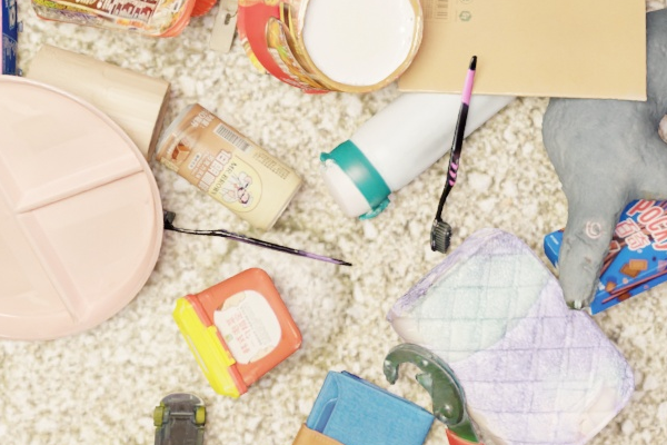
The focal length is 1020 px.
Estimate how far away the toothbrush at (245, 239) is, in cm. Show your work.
Edge pixels: (163, 214), (348, 266)
Physical size across the view ≈ 16.6 cm
Size in the image = √((348 - 163)² + (266 - 214)²) = 192 px
Depth = focal length × physical size / size in the image = 1020 × 16.6 / 192 = 88.2 cm
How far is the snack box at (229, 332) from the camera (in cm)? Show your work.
Edge pixels: (190, 293), (245, 393)
Physical size across the view ≈ 9.3 cm
Size in the image = √((245 - 190)² + (393 - 293)²) = 114 px
Depth = focal length × physical size / size in the image = 1020 × 9.3 / 114 = 83.2 cm
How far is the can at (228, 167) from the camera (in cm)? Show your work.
Edge pixels: (169, 125), (287, 207)
Physical size across the view ≈ 12.0 cm
Size in the image = √((287 - 169)² + (207 - 125)²) = 144 px
Depth = focal length × physical size / size in the image = 1020 × 12.0 / 144 = 85.0 cm
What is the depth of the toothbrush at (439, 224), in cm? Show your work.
Edge pixels: (470, 60), (440, 253)
Physical size across the view ≈ 16.6 cm
Size in the image = √((470 - 440)² + (253 - 60)²) = 195 px
Depth = focal length × physical size / size in the image = 1020 × 16.6 / 195 = 86.8 cm
